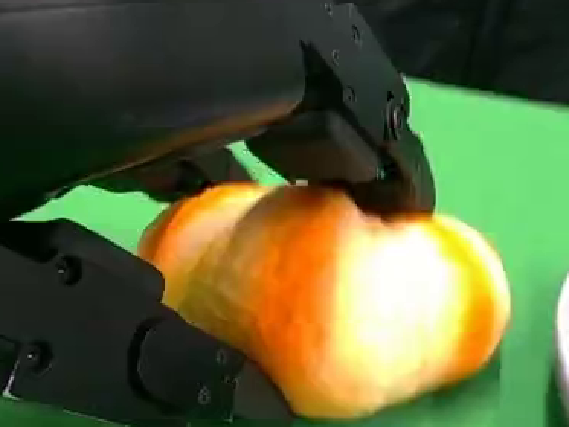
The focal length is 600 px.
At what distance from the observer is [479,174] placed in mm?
317

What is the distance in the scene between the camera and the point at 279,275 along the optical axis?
0.419 feet

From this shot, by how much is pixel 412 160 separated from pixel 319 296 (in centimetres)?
4.2

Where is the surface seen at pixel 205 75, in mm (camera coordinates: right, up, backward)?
(-10, 17, -77)

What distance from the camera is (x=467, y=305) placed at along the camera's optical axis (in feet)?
0.488

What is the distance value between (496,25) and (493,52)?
33 mm

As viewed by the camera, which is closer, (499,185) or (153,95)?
(153,95)

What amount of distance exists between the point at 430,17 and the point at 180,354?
732 mm

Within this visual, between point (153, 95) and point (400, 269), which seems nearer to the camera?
point (153, 95)

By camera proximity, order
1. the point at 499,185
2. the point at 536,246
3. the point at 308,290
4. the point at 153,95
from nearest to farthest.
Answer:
1. the point at 153,95
2. the point at 308,290
3. the point at 536,246
4. the point at 499,185

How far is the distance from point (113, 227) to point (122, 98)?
17.8 centimetres

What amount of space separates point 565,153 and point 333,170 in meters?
0.277

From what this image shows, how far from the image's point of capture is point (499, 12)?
0.717 m

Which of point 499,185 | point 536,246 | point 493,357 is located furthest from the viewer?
point 499,185

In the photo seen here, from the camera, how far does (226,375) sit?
111mm

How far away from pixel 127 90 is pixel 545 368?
16.0cm

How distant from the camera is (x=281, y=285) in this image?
0.127m

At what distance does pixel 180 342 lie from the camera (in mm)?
102

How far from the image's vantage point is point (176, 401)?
3.92 inches

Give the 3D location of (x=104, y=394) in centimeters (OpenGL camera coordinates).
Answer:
(-2.7, -2.7, -9.0)

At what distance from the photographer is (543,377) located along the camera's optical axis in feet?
0.575

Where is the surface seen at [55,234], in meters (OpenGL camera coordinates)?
(-0.033, -0.003, -0.089)

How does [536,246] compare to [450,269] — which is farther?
[536,246]
